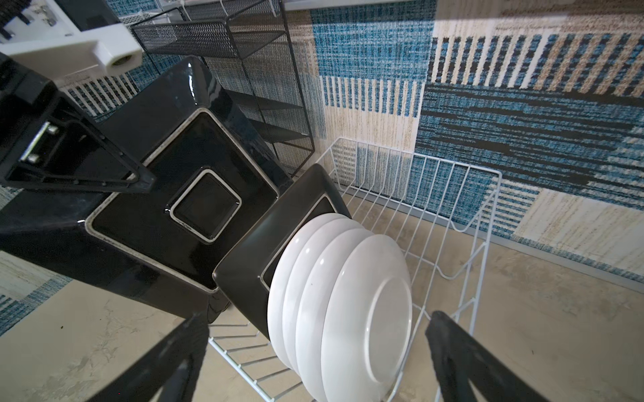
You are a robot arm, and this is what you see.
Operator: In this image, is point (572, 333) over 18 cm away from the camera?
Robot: Yes
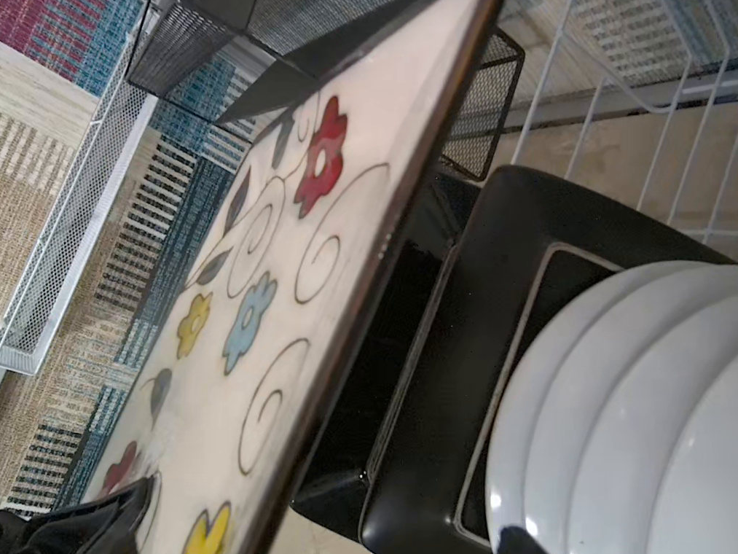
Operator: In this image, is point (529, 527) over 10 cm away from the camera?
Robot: Yes
